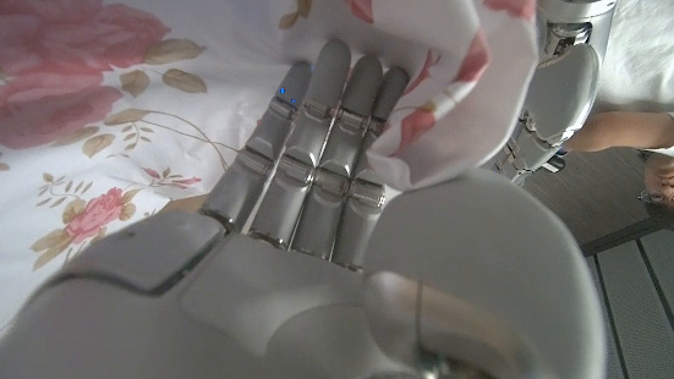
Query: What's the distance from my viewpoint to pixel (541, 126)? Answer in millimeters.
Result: Approx. 227 mm
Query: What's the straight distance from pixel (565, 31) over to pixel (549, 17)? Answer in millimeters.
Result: Approx. 15 mm
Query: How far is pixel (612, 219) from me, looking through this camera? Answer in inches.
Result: Approx. 61.4 in
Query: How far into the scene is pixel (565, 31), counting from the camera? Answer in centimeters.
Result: Approx. 21.3 cm
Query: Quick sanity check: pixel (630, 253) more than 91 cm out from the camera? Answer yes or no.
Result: Yes
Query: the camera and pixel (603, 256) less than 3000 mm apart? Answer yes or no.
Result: Yes
